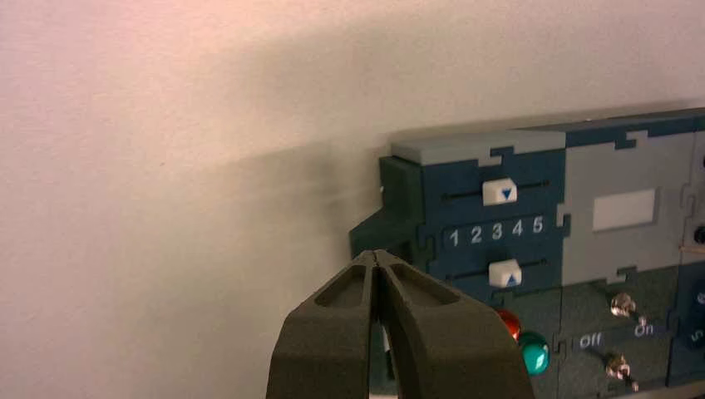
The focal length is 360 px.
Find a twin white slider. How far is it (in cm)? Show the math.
Pixel: (505, 273)
Edge pixels: (488, 275), (521, 272)
Size in the image = sqrt((521 - 488)^2 + (275 - 272)^2) = 33 px
Actual size: about 2.0 cm
Depth = focal length * actual size / size in the image = 360 * 2.0 / 33 = 21.8 cm
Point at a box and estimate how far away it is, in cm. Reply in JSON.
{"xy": [611, 179], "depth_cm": 24.5}
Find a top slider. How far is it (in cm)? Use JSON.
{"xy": [499, 191], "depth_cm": 21.7}
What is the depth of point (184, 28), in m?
0.262
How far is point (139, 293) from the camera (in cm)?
29.6
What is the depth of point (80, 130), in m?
0.266
